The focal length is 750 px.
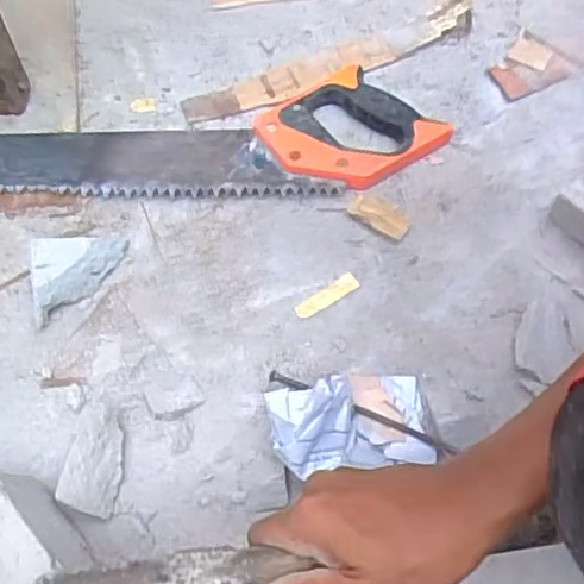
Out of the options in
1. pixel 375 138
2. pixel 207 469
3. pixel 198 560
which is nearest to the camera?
pixel 198 560

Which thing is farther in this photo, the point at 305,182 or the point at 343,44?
the point at 343,44

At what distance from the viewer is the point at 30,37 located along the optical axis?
73.8cm

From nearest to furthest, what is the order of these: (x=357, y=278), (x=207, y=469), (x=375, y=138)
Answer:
1. (x=207, y=469)
2. (x=357, y=278)
3. (x=375, y=138)

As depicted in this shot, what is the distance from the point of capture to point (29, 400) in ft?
1.947

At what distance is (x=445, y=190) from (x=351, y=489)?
1.138ft

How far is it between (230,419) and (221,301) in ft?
0.337

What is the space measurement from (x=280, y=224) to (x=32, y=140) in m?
0.249

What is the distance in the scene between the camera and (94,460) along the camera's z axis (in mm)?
545

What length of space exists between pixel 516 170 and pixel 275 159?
0.216 meters

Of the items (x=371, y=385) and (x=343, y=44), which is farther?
(x=343, y=44)

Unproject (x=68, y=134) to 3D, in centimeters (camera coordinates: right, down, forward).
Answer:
(-21.0, -14.7, 69.6)

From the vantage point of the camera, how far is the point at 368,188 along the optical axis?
26.26 inches

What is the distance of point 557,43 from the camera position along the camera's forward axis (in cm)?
75.1

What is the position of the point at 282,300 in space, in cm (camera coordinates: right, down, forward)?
(-0.9, 0.7, 63.4)

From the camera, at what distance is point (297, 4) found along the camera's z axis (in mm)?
776

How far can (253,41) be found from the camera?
0.752 m

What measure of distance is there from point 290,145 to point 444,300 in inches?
7.56

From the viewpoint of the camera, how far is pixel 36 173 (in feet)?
2.215

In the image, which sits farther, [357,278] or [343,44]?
[343,44]

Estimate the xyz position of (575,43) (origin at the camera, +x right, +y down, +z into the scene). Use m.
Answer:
(0.275, -0.242, 0.751)

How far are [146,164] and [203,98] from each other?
0.096 metres

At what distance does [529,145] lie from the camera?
0.697 meters
